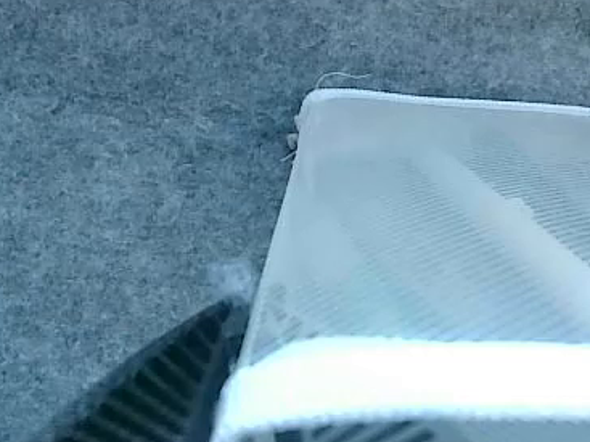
| 3D distance between the spot at pixel 172,219 and the spot at pixel 34,68 | 7.9 cm |
| distance between the spot at pixel 441,212 and the spot at pixel 573,167 | 5.3 cm |
| spatial distance the spot at pixel 401,90 to the spot at pixel 402,232 | 5.7 cm |
| viewer distance to the spot at pixel 573,167 | 26.5 cm |
| camera range to the spot at pixel 172,219 | 27.0 cm |
| sensor-to-spot at pixel 441,212 distance | 25.3 cm |
